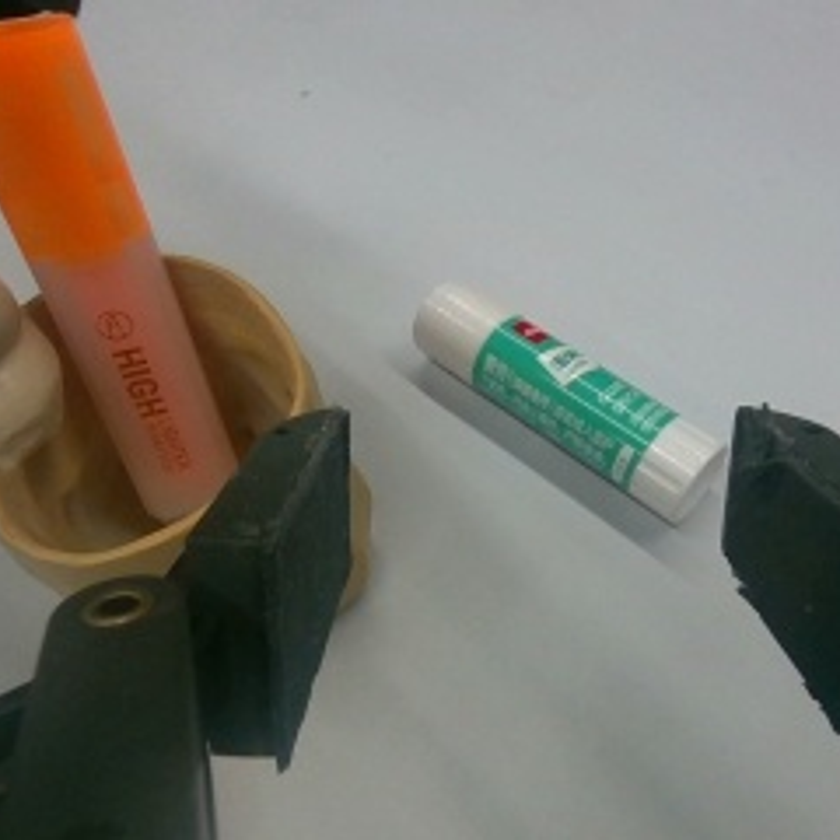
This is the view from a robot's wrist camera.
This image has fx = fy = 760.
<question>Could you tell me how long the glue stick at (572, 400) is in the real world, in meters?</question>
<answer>0.097</answer>
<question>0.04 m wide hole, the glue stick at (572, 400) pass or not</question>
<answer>Yes</answer>
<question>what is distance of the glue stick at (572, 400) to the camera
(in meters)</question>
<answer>0.204</answer>
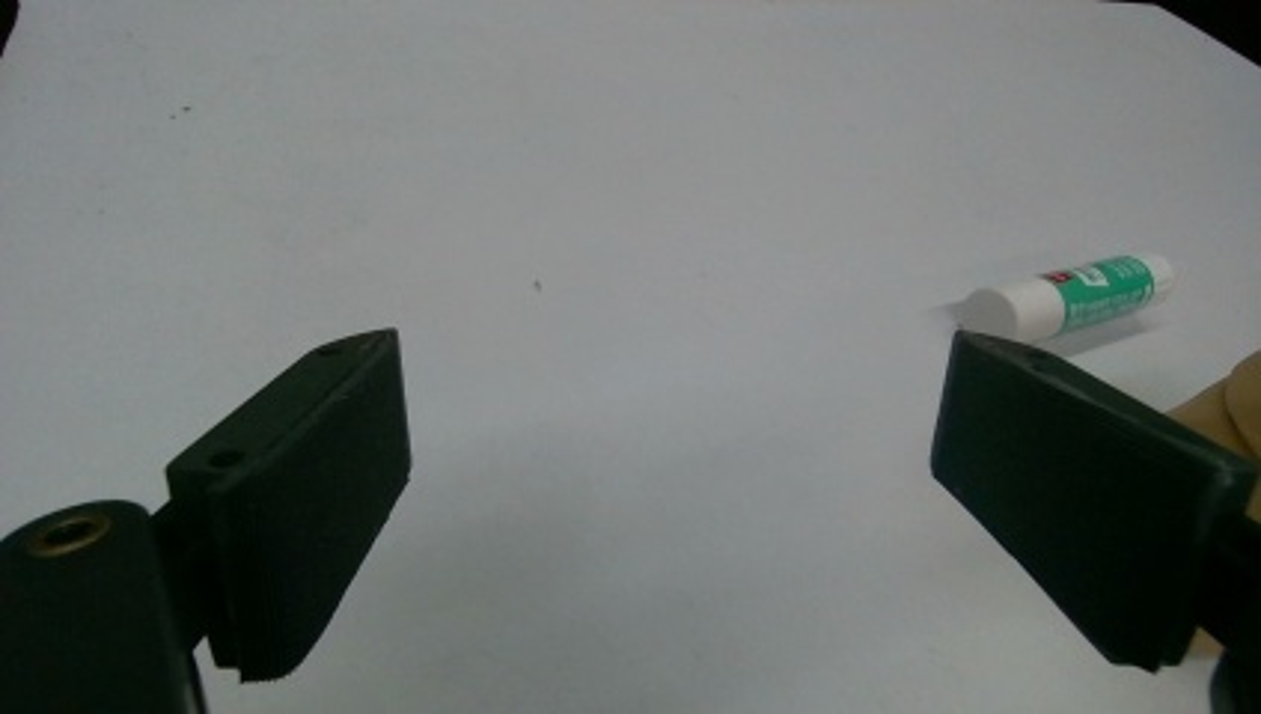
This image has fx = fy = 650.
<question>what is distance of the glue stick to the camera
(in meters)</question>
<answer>0.243</answer>
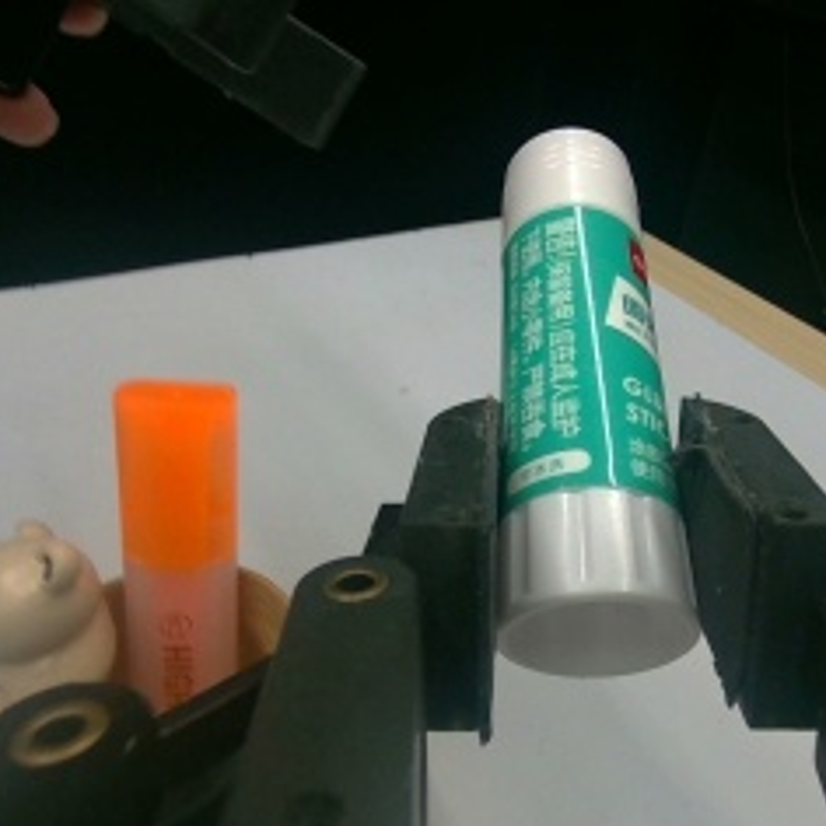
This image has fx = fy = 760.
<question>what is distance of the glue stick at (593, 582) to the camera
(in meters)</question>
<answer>0.075</answer>
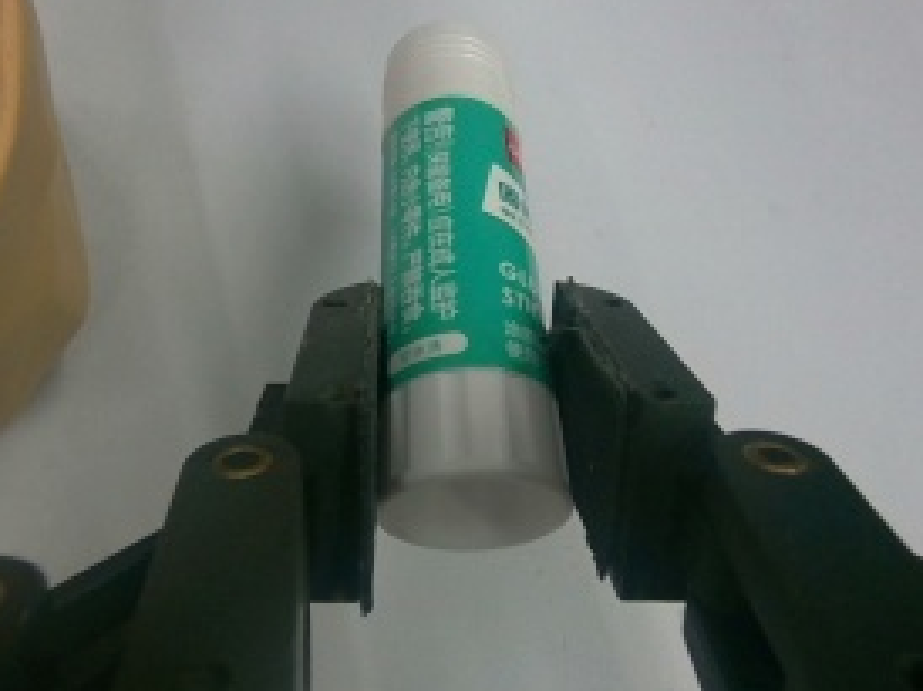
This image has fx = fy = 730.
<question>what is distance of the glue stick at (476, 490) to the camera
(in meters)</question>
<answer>0.079</answer>
